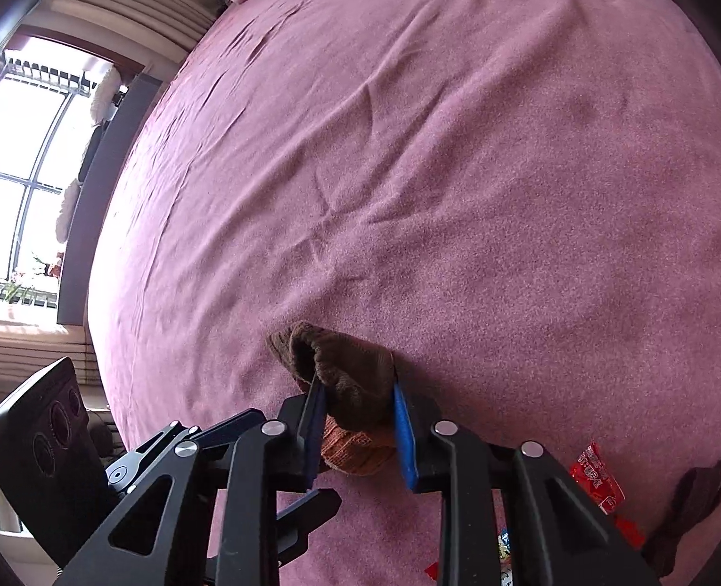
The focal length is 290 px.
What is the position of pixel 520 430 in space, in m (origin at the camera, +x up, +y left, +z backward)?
(-0.067, -0.079, -0.114)

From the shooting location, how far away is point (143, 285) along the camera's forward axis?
0.38 meters

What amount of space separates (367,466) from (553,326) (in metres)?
0.11

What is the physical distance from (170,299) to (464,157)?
0.35 m

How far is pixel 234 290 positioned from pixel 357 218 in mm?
126

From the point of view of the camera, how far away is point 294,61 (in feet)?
0.88

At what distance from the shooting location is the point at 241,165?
0.27m

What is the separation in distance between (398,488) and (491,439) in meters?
0.06

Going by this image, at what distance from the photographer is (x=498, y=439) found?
11.9 cm

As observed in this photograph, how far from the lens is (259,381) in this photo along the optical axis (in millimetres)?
203

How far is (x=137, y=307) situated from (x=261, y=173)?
0.35 meters

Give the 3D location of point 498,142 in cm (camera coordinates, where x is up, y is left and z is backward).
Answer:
(8.9, -8.1, -14.0)

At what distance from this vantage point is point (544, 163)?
0.411 ft

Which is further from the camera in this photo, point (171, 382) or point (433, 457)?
point (171, 382)

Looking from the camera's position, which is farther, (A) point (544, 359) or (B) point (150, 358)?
(B) point (150, 358)

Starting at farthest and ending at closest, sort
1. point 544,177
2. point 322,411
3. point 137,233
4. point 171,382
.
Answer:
point 137,233 > point 171,382 > point 544,177 > point 322,411

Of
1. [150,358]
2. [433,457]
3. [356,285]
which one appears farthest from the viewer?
[150,358]

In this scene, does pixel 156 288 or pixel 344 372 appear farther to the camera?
pixel 156 288

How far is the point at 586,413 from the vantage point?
98mm

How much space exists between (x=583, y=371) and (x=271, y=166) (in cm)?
27.5

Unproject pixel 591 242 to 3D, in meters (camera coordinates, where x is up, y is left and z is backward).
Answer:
(0.026, -0.115, -0.109)

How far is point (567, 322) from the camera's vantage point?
0.11 meters

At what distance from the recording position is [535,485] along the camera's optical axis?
0.05 metres
